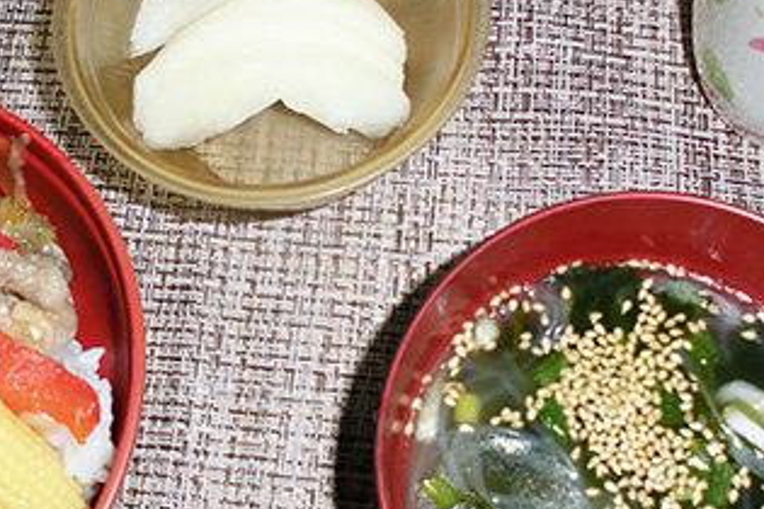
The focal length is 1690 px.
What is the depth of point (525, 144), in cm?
42.2
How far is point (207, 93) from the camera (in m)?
0.393
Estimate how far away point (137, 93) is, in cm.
39.7
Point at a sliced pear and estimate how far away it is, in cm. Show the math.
Pixel: (277, 64)
Edge pixels: (134, 88), (406, 44)
Size in pixels = sqrt((406 - 134)^2 + (88 - 44)^2) = 276 px
True size ≈ 6.4 cm
Distance = focal length * true size / size in pixels = 1690 * 6.4 / 276 = 39.2 cm
